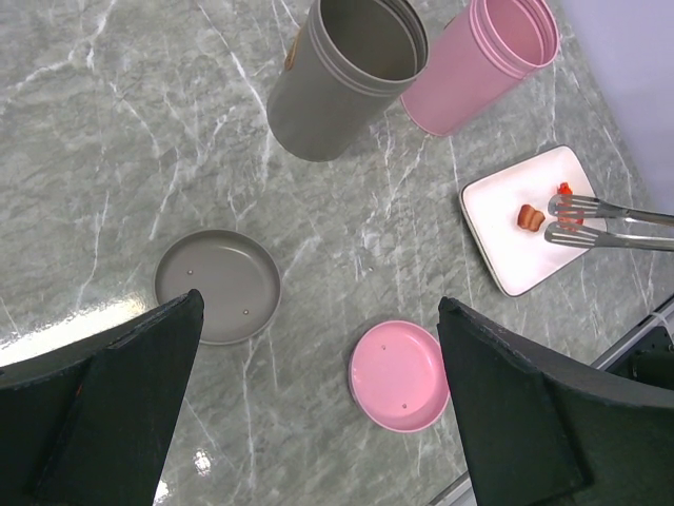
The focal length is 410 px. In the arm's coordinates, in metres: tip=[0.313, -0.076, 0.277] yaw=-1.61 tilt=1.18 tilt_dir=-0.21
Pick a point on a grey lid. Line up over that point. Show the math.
Grey lid: at (235, 274)
Going straight down, the gripper lands at: (220, 341)
Gap right in the picture ≈ 0.009 m
Gap up in the picture ≈ 0.064 m
Picture right, in the arm's axes = (cos(yaw), sin(yaw)) = (cos(-1.61), sin(-1.61)) = (-0.039, -0.999)
Picture up, in the arm's axes = (-sin(yaw), cos(yaw)) = (0.999, -0.039)
Move = gap right × picture right + gap up × picture up = 0.009 × (-0.039, -0.999) + 0.064 × (0.999, -0.039) = (0.064, -0.011) m
Goal = tip + move = (0.313, -0.076) + (0.064, -0.011) = (0.377, -0.087) m
Distance to move = √(0.064² + (-0.011)²) = 0.065 m
Lined up before moving (within 0.02 m)? 0.065 ≥ 0.02, so no
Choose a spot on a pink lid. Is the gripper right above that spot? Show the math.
Pink lid: at (396, 369)
Going straight down, the gripper lands at: (220, 341)
Gap right in the picture ≈ 0.188 m
Gap up in the picture ≈ -0.023 m
Picture right, in the arm's axes = (cos(yaw), sin(yaw)) = (cos(-1.61), sin(-1.61)) = (-0.039, -0.999)
Picture up, in the arm's axes = (-sin(yaw), cos(yaw)) = (0.999, -0.039)
Move = gap right × picture right + gap up × picture up = 0.188 × (-0.039, -0.999) + (-0.023) × (0.999, -0.039) = (-0.030, -0.187) m
Goal = tip + move = (0.313, -0.076) + (-0.030, -0.187) = (0.283, -0.263) m
Distance to move = √((-0.030)² + (-0.187)²) = 0.189 m
Lined up (within 0.02 m)? 0.189 ≥ 0.02, so no
